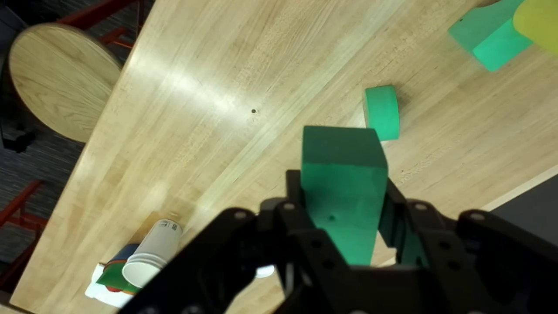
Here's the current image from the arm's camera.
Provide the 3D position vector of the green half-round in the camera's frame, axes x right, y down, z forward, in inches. (5.3, -2.3, 16.3)
